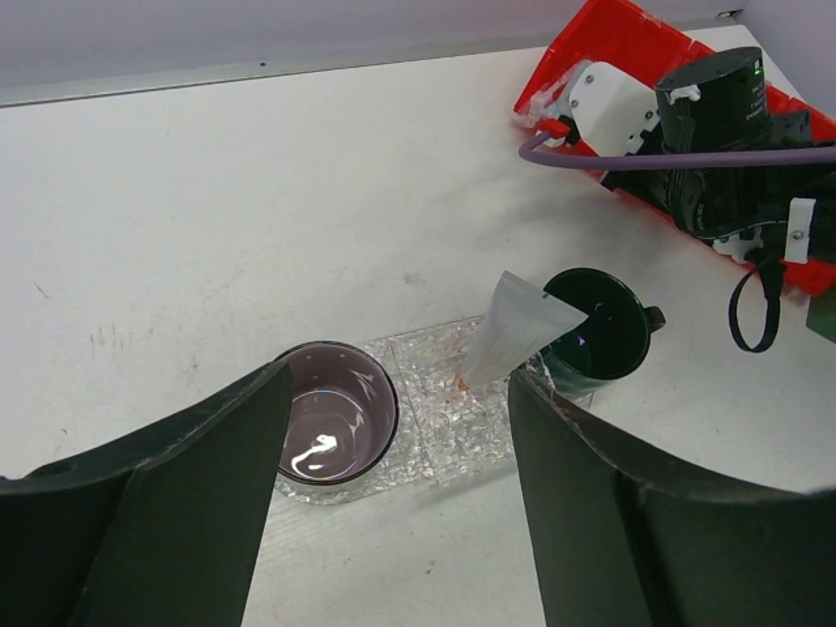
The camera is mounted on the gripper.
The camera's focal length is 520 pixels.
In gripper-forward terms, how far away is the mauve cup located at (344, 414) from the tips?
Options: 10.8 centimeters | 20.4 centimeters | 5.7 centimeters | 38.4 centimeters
10.8 centimeters
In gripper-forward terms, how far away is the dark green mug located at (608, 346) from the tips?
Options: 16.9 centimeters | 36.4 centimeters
16.9 centimeters
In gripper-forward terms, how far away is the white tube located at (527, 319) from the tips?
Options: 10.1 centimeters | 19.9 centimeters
10.1 centimeters
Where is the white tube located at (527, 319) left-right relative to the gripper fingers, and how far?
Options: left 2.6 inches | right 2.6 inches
right 2.6 inches
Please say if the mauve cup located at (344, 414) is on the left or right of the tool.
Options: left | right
left
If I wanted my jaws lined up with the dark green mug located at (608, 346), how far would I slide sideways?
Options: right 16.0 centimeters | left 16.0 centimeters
right 16.0 centimeters
